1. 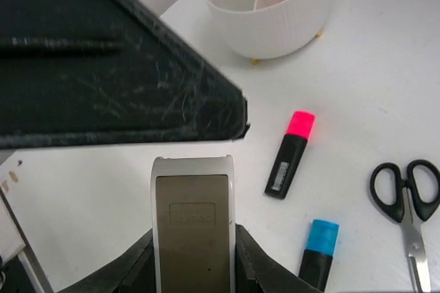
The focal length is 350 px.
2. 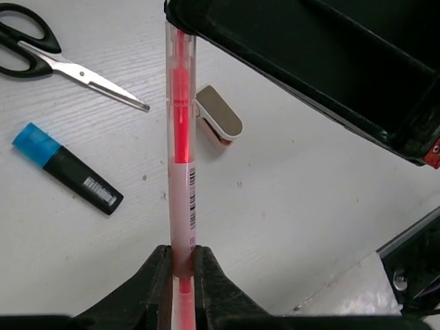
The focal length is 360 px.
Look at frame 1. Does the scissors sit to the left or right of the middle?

right

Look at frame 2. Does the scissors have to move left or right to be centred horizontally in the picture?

right

